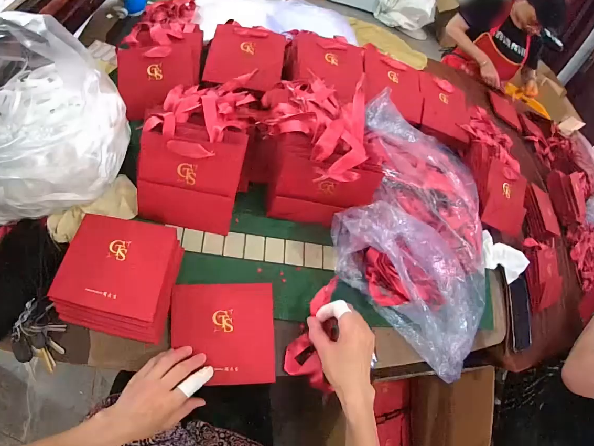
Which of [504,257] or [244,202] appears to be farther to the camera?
[504,257]

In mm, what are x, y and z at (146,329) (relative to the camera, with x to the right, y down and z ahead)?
(-173, 126, 337)

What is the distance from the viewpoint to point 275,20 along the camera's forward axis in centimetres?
66.7

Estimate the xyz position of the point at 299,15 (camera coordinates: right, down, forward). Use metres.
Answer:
(0.035, -0.511, 0.688)

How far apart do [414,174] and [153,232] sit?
421 mm

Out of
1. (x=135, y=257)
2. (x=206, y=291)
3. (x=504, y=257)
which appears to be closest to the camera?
(x=135, y=257)

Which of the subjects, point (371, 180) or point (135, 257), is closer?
point (135, 257)

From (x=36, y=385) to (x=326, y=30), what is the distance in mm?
1242

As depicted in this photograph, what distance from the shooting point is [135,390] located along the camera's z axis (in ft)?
1.015

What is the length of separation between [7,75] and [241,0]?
22.24 inches

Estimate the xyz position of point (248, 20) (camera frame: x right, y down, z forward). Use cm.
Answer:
(-8.8, -48.0, 65.5)

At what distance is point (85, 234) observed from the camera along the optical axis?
36.7 centimetres

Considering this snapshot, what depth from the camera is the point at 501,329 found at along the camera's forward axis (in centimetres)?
54.0

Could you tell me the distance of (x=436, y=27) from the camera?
7.395 ft

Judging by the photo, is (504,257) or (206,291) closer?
(206,291)

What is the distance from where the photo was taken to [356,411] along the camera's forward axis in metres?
0.342

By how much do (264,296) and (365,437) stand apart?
0.788 ft

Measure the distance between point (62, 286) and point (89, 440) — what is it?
199mm

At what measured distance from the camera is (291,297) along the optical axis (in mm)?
457

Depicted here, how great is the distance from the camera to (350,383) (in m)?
0.351

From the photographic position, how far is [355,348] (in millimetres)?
361

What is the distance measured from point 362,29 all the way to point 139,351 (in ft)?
3.436

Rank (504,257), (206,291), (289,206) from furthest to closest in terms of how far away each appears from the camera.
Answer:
(504,257) → (289,206) → (206,291)
